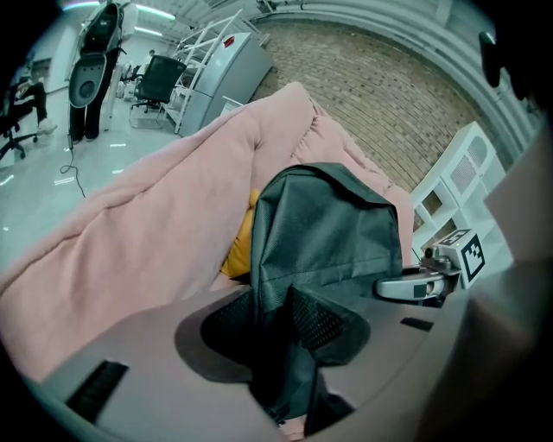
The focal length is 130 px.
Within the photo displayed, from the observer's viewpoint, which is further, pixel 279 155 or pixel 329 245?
pixel 279 155

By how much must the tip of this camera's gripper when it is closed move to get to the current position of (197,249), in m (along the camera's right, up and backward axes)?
(-0.090, 0.024, -0.014)

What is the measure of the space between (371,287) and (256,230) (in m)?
0.17

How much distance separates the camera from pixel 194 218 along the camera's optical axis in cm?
12.4

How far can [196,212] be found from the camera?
0.13m

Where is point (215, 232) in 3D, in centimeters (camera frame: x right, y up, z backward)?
(-7.5, -1.4, -15.4)

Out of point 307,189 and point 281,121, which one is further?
point 281,121

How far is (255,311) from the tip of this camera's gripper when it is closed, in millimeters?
36

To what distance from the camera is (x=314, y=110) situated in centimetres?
33.3

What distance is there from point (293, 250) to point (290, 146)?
11.68 inches

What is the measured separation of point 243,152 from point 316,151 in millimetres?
235

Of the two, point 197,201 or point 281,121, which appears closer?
point 197,201

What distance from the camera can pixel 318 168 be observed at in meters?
0.13

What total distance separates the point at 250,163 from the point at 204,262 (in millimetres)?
186

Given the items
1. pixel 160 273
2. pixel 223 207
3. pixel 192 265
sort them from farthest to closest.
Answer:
pixel 223 207
pixel 192 265
pixel 160 273

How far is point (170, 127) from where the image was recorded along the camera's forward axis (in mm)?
1444

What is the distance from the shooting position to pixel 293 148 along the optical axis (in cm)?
32.7

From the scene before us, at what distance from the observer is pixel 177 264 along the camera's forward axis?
10.0 centimetres

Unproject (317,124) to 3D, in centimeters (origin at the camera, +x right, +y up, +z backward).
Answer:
(12.7, 29.3, -33.2)

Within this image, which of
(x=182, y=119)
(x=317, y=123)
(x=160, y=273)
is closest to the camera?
(x=160, y=273)

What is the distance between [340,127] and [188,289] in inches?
20.30

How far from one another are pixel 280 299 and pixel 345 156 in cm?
41.2

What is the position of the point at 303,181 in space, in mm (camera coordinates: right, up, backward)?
(29, 40, -128)

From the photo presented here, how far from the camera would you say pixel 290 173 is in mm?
127

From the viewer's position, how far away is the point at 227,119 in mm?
186

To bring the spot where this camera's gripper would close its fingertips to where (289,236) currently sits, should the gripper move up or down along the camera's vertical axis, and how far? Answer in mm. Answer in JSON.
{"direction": "up", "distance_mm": 40}

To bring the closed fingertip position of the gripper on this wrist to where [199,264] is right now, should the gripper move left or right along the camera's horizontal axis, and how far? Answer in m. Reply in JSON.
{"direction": "left", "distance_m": 0.090}
